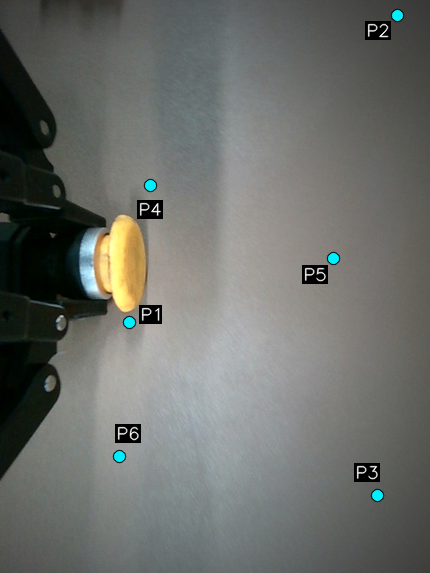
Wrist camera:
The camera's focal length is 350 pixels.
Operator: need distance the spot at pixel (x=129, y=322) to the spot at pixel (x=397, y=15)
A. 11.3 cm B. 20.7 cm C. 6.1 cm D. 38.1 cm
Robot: B.
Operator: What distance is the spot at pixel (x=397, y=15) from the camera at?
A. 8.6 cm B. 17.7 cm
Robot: B.
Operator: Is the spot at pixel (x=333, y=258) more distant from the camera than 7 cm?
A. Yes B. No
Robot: A.
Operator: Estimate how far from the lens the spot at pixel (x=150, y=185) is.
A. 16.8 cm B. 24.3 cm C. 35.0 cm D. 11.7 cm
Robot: A.
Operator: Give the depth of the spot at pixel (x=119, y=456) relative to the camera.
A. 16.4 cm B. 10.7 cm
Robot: A.
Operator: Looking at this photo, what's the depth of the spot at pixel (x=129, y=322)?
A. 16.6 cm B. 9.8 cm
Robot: A.
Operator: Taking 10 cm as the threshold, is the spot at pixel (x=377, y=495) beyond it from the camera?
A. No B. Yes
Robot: B.
